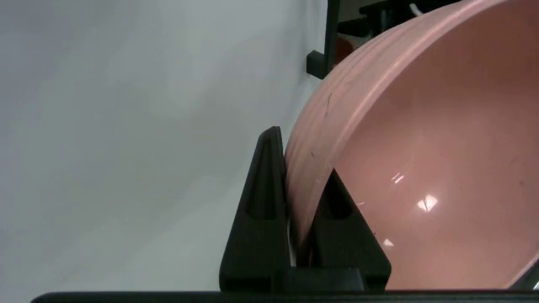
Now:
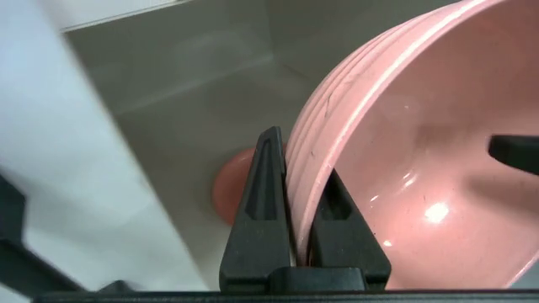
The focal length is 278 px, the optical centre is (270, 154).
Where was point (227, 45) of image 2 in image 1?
out of view
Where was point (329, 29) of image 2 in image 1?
out of view
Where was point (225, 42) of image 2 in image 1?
out of view
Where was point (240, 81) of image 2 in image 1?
out of view
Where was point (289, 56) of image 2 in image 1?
out of view
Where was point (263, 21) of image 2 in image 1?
out of view
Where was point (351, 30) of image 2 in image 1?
out of view
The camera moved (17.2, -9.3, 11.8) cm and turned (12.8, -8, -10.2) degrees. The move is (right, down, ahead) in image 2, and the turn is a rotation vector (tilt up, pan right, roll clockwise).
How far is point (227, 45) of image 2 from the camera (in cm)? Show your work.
In image 1: out of view, so can't triangulate
Estimated depth ≈ 61.8 cm
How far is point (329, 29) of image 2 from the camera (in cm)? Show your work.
In image 1: out of view, so can't triangulate
Estimated depth ≈ 46.6 cm
